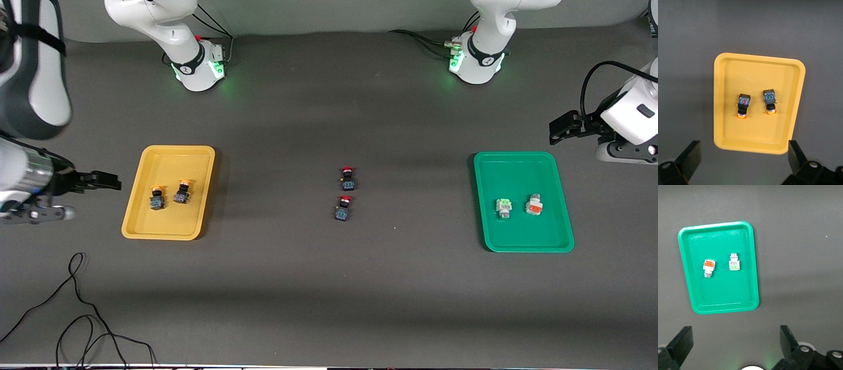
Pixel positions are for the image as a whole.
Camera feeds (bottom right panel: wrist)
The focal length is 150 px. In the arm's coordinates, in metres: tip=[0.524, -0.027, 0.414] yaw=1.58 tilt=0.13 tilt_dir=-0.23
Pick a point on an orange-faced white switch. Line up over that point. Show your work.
Orange-faced white switch: at (708, 267)
Going straight down, the gripper lands at: (746, 272)
Offset right in the picture ≈ -0.139 m
Offset up in the picture ≈ 0.024 m
Picture right, in the arm's axes = (cos(yaw), sin(yaw)) = (cos(1.58), sin(1.58)) = (-0.009, 1.000)
Picture up, in the arm's axes = (-sin(yaw), cos(yaw)) = (-1.000, -0.009)
Move = offset right × picture right + offset up × picture up = -0.139 × (-0.009, 1.000) + 0.024 × (-1.000, -0.009) = (-0.023, -0.139) m
Target = tip + move = (0.524, -0.027) + (-0.023, -0.139) = (0.501, -0.166) m
Length of the move = √((-0.023)² + (-0.139)²) = 0.141 m
Already lined up (within 0.02 m)? 0.141 ≥ 0.02, so no
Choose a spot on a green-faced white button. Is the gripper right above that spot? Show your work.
Green-faced white button: at (734, 262)
Going straight down, the gripper lands at: (746, 272)
Offset right in the picture ≈ -0.043 m
Offset up in the picture ≈ 0.041 m
Picture right, in the arm's axes = (cos(yaw), sin(yaw)) = (cos(1.58), sin(1.58)) = (-0.009, 1.000)
Picture up, in the arm's axes = (-sin(yaw), cos(yaw)) = (-1.000, -0.009)
Move = offset right × picture right + offset up × picture up = -0.043 × (-0.009, 1.000) + 0.041 × (-1.000, -0.009) = (-0.041, -0.043) m
Target = tip + move = (0.524, -0.027) + (-0.041, -0.043) = (0.483, -0.070) m
Length of the move = √((-0.041)² + (-0.043)²) = 0.059 m
Lined up (within 0.02 m)? 0.059 ≥ 0.02, so no
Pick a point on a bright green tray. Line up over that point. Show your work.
Bright green tray: at (722, 292)
Going straight down, the gripper lands at: (746, 272)
Offset right in the picture ≈ -0.100 m
Offset up in the picture ≈ -0.082 m
Picture right, in the arm's axes = (cos(yaw), sin(yaw)) = (cos(1.58), sin(1.58)) = (-0.009, 1.000)
Picture up, in the arm's axes = (-sin(yaw), cos(yaw)) = (-1.000, -0.009)
Move = offset right × picture right + offset up × picture up = -0.100 × (-0.009, 1.000) + (-0.082) × (-1.000, -0.009) = (0.083, -0.099) m
Target = tip + move = (0.524, -0.027) + (0.083, -0.099) = (0.607, -0.126) m
Length of the move = √(0.083² + (-0.099)²) = 0.129 m
Already lined up (within 0.02 m)? 0.129 ≥ 0.02, so no
